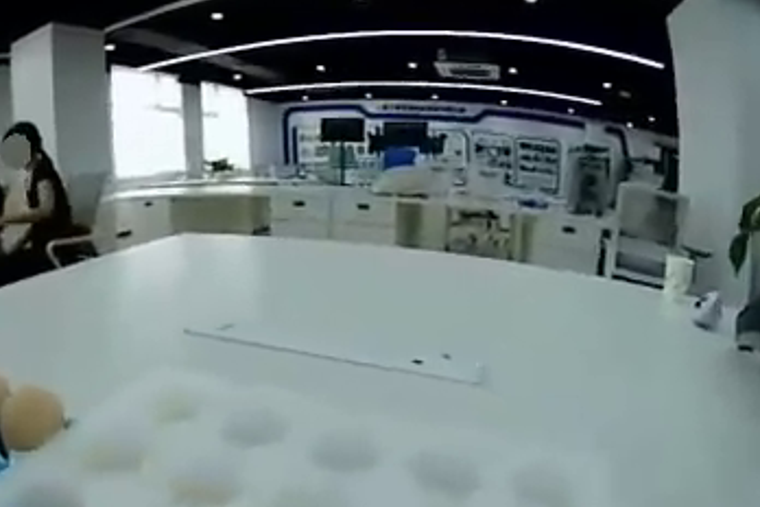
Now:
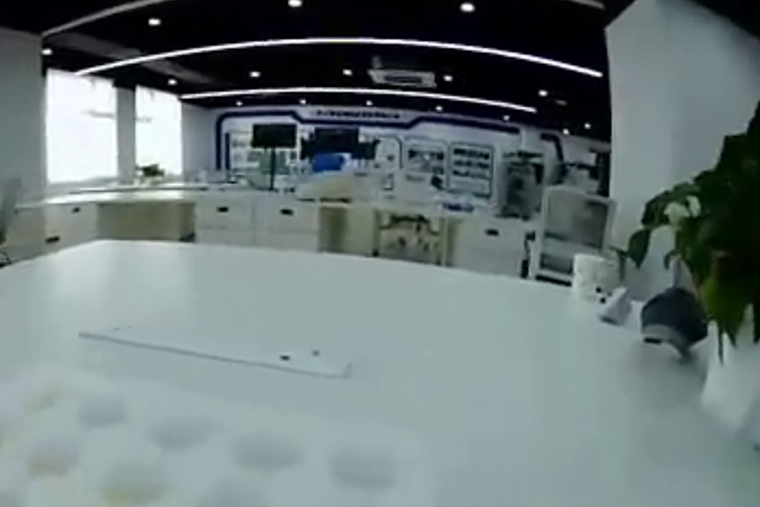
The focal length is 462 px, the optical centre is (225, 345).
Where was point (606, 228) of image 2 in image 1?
[677, 225]
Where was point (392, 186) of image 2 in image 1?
[463, 182]
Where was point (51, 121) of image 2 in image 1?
[117, 116]
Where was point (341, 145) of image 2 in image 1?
[410, 139]
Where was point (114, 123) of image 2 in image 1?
[181, 118]
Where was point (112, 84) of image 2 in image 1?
[177, 79]
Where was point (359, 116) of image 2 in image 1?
[425, 110]
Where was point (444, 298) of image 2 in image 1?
[546, 299]
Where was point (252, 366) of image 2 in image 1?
[380, 370]
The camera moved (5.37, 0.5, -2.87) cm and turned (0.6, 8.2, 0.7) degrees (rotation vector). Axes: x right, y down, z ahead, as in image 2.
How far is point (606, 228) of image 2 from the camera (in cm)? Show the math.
In image 1: (677, 225)
Lens distortion: too large to triangulate
Estimated depth ≈ 200.1 cm
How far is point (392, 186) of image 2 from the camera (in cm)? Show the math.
In image 1: (463, 182)
Lens distortion: too large to triangulate
Estimated depth ≈ 303.9 cm
